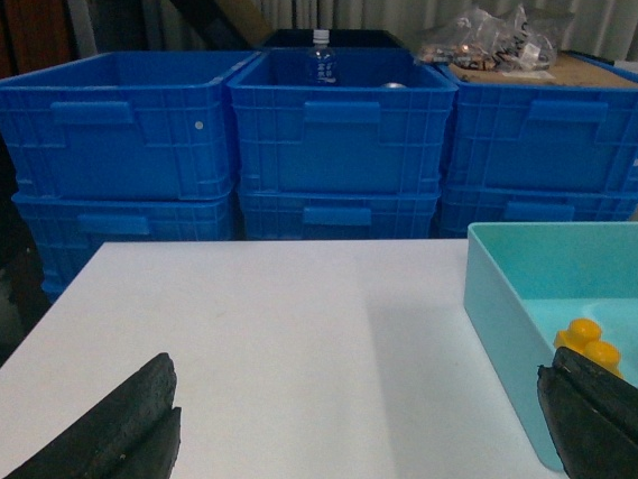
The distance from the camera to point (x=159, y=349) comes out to 18.2 inches.
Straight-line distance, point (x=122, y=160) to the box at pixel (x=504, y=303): 20.1 inches.
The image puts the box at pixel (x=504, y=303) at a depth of 15.5 inches.
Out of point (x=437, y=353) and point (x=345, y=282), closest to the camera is point (x=437, y=353).
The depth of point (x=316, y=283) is 22.3 inches.
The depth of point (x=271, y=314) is 20.1 inches.
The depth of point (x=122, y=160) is 24.5 inches.
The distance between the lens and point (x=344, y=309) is 20.4 inches.
